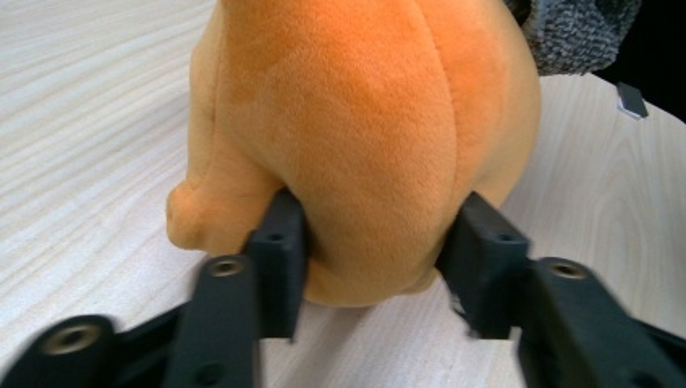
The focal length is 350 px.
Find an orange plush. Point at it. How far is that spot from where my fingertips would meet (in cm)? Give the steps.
Where the fingertips would meet: pixel (372, 217), depth ≈ 11.4 cm
Orange plush: pixel (364, 99), depth ≈ 7.0 cm
Ahead = object depth - fingertip depth = 7.0 - 11.4 = -4.4 cm
Right of the fingertips ≈ -0.5 cm
Down from the fingertips ≈ -2.6 cm
Distance = √(ahead² + right² + down²) = √((-4.4)² + (-0.5)² + (-2.6)²) = 5.1 cm
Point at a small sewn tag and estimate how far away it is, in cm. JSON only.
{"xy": [631, 105], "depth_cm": 31.1}
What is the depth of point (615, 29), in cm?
12.9
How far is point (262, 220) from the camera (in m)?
0.079
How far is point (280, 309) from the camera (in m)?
0.075
